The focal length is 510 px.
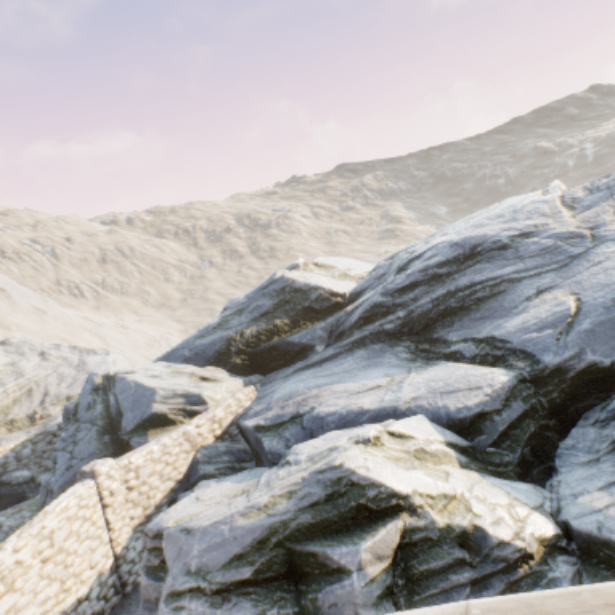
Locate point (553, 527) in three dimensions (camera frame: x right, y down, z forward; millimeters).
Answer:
(4442, 3875, 9552)

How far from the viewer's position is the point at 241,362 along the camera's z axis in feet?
72.7

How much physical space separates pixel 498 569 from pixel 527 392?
4.22m

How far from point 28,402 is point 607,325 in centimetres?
2600

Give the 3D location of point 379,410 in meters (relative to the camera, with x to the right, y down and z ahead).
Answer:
(1.80, 2.41, 12.81)

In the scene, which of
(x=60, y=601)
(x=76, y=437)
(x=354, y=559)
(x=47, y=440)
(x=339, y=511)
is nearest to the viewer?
(x=354, y=559)

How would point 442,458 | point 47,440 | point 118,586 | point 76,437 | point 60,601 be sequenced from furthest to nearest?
point 47,440 → point 76,437 → point 118,586 → point 60,601 → point 442,458

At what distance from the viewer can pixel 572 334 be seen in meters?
11.6

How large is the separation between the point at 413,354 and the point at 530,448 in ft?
15.7

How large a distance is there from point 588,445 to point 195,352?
50.2 ft

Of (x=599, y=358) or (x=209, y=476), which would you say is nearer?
(x=599, y=358)

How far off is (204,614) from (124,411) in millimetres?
10554

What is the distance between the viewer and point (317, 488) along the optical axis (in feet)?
31.0

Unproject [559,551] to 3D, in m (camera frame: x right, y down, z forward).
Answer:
(4.42, 4.17, 9.31)

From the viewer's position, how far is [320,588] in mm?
8709

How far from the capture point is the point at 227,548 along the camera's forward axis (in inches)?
368

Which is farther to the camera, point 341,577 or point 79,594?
point 79,594

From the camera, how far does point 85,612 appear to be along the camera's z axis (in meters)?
13.2

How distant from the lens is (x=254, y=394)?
1908 cm

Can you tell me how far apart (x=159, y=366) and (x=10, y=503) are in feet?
22.6

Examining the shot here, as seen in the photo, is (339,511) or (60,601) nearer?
(339,511)

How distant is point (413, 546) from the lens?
362 inches

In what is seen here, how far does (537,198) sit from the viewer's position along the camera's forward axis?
18529 millimetres
